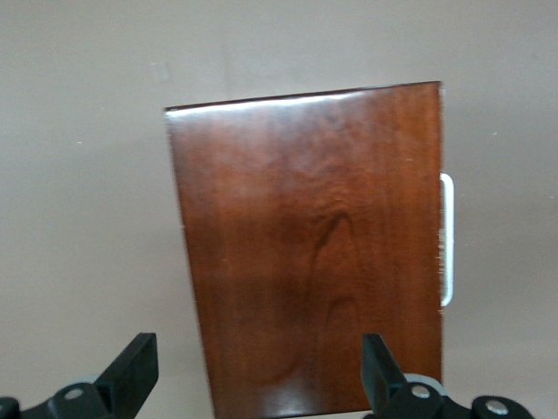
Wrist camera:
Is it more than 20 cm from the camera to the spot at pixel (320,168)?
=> Yes.
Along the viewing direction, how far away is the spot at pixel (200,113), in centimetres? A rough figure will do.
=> 32 cm or so.
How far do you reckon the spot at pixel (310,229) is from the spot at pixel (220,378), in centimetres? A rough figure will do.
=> About 19 cm, straight-line.
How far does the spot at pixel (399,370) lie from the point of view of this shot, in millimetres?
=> 117 mm.
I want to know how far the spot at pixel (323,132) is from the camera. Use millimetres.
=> It's 325 mm away.
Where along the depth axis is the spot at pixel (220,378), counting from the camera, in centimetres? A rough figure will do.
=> Roughly 37 cm.
